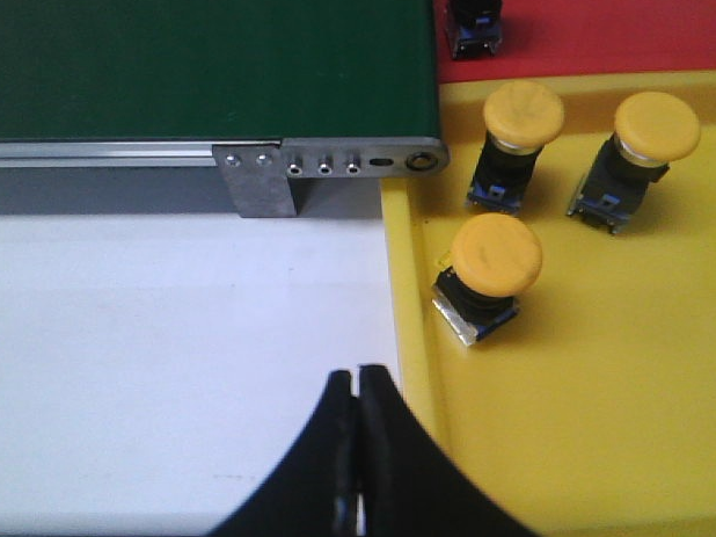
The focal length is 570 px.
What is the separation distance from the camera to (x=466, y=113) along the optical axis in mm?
334

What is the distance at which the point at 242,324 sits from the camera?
308mm

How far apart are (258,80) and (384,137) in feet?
0.23

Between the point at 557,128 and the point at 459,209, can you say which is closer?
the point at 557,128

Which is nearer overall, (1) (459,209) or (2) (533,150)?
(2) (533,150)

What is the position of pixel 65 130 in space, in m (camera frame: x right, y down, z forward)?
(-0.141, -0.067, 0.275)

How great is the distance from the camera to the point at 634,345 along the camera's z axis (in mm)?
298

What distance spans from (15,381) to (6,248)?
8.0 cm

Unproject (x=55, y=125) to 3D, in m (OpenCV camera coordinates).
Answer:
(-0.147, -0.069, 0.276)

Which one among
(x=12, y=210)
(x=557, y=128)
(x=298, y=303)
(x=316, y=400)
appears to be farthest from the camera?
(x=12, y=210)

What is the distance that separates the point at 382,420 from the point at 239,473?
21.1 centimetres

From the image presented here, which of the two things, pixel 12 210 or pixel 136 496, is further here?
pixel 12 210

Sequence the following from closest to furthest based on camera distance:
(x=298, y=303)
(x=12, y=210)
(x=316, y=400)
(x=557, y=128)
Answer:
1. (x=557, y=128)
2. (x=316, y=400)
3. (x=298, y=303)
4. (x=12, y=210)

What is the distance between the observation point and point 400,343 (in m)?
0.27

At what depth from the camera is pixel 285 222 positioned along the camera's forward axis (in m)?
0.33

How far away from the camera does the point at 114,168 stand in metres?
0.29

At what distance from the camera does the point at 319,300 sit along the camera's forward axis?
31.3 cm

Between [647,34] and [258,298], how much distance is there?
1.012 feet

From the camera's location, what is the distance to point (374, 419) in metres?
0.09

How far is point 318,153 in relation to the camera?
27.3cm

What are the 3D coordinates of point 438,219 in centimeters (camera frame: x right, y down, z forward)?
(4.7, -2.8, 33.0)

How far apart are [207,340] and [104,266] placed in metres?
0.08

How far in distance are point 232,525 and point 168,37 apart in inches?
11.37
